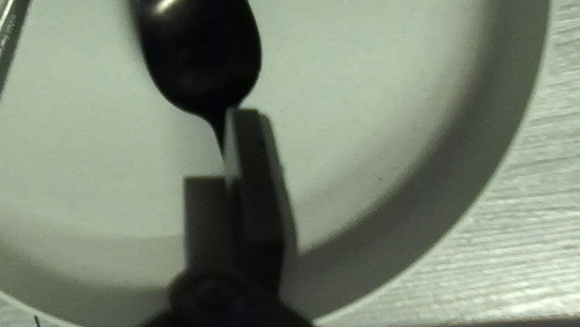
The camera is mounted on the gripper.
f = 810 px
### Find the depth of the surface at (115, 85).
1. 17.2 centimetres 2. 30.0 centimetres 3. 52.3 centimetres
2

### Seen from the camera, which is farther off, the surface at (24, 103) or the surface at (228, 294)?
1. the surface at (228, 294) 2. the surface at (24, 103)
2

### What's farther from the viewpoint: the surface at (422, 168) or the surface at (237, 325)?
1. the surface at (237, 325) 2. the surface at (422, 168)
2

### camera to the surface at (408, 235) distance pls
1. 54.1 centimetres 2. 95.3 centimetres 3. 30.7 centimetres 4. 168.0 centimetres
3

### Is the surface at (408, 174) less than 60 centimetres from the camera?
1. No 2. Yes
2

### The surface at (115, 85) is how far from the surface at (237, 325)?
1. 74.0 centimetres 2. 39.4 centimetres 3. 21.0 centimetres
3

